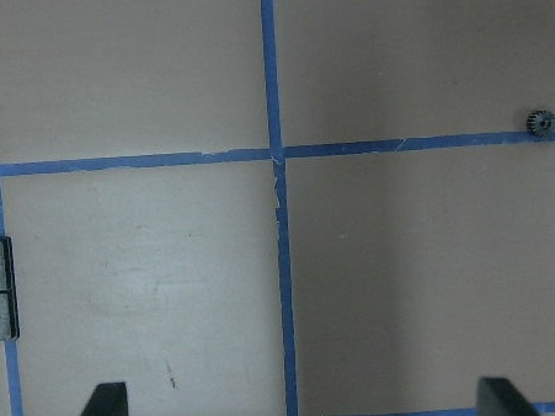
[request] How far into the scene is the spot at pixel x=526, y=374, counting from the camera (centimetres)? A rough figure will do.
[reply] Maybe 52 centimetres.
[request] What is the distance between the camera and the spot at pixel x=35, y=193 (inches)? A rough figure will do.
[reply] I'd estimate 19 inches.
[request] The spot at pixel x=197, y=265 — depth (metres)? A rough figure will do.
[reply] Close to 0.49 metres.
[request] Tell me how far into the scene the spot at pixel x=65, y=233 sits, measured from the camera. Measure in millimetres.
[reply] 480 millimetres or so.
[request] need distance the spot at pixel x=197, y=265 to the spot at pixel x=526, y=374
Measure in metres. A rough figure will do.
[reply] My estimate is 0.30 metres.
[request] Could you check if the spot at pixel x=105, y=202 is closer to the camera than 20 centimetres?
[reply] no
